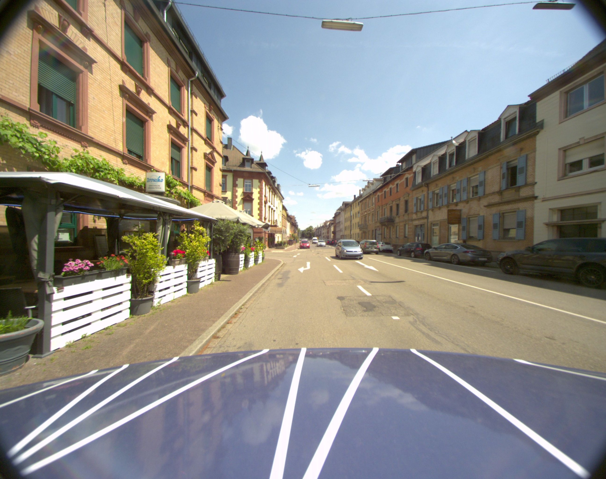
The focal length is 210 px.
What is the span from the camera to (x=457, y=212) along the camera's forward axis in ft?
60.2

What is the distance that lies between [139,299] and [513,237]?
19.7 m

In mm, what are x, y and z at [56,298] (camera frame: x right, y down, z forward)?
(-3230, 738, 2774)

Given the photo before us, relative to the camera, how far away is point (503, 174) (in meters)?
14.4

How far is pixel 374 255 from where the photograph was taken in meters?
21.8

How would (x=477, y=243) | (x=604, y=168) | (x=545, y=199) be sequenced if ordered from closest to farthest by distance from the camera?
(x=604, y=168) → (x=545, y=199) → (x=477, y=243)

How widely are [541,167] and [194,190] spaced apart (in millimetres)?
20000

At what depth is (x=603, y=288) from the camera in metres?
6.58

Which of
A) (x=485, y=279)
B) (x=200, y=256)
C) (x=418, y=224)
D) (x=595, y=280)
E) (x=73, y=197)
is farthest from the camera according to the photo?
(x=418, y=224)

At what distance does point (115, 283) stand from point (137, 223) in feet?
14.0

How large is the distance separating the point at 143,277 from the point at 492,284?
1114 cm

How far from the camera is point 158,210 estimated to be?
4949 mm

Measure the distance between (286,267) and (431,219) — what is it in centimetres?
1799

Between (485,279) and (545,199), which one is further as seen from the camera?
(545,199)

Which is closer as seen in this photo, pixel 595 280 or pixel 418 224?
pixel 595 280

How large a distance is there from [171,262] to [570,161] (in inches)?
723

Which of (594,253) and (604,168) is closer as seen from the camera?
(594,253)

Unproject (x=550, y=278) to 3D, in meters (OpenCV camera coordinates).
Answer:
(9.43, 1.41, 8.14)

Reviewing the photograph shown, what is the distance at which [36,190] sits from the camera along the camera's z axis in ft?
8.27

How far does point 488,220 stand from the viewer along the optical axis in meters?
15.7

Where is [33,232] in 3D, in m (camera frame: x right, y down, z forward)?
(-3.25, -0.11, 2.55)

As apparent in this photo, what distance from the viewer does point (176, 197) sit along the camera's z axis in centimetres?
1079

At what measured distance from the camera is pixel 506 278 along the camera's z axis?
9421 millimetres
